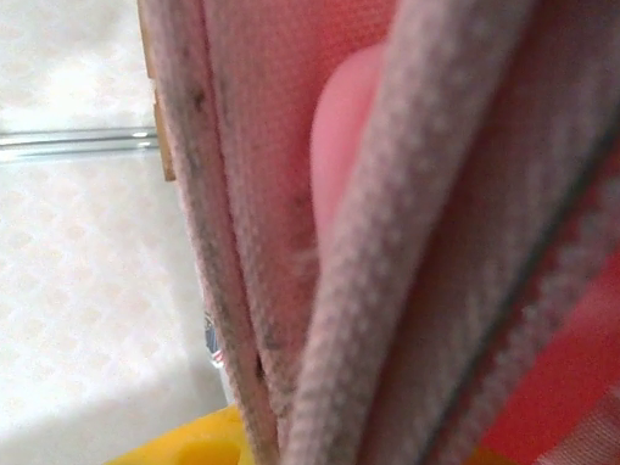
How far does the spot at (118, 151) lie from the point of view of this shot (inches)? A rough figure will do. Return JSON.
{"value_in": 32}
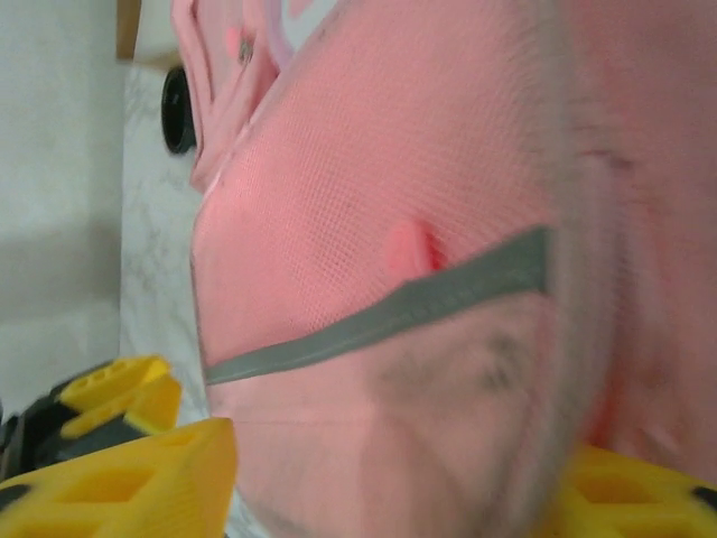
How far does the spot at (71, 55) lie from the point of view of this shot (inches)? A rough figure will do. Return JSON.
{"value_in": 25}
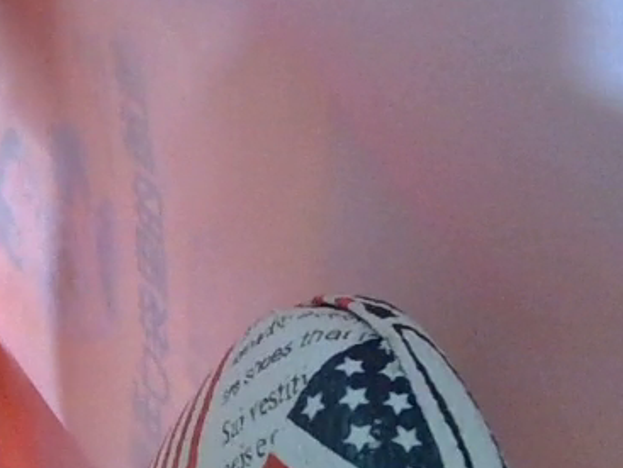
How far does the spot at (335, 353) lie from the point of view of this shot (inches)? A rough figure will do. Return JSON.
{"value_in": 3}
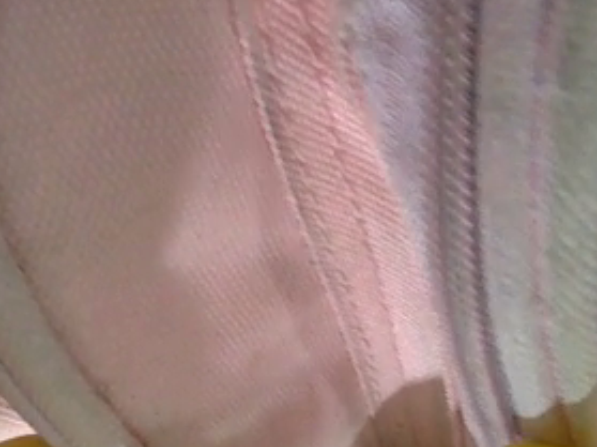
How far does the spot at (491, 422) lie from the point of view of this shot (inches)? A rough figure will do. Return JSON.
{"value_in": 4}
